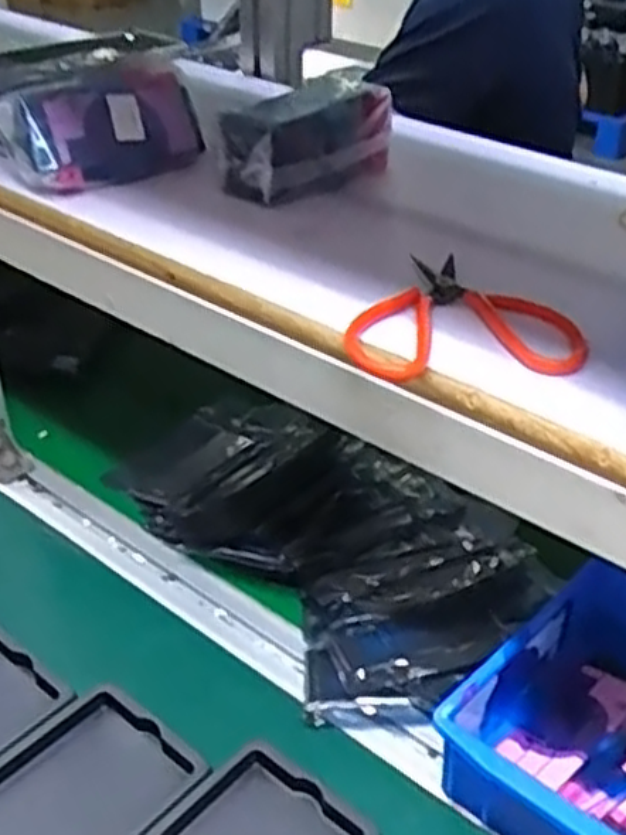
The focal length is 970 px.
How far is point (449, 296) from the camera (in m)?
0.481
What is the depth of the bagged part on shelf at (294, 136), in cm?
63.1
